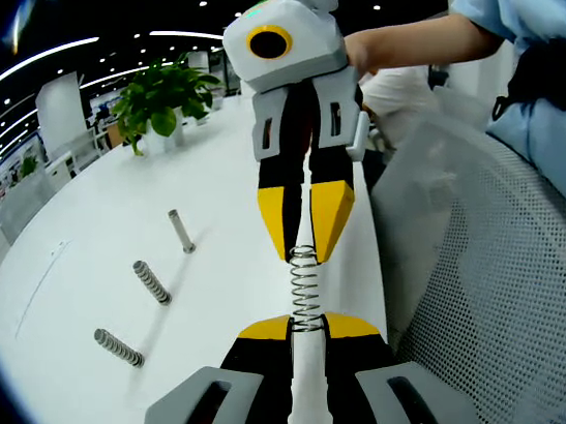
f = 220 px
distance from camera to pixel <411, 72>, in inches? The range from the camera to pixel <411, 72> is 21.9 in.
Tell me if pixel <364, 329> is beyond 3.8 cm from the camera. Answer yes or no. yes
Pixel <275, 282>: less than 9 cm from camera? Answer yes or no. no
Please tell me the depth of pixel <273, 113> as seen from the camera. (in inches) The distance between the lens and pixel <273, 113> is 6.0 in.
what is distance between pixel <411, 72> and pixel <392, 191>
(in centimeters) Going straight from pixel <411, 72> to pixel <392, 191> covers 60.8 cm.
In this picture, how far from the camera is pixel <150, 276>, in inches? Along the camera's viewing axis, pixel <150, 276> is 7.1 in out.
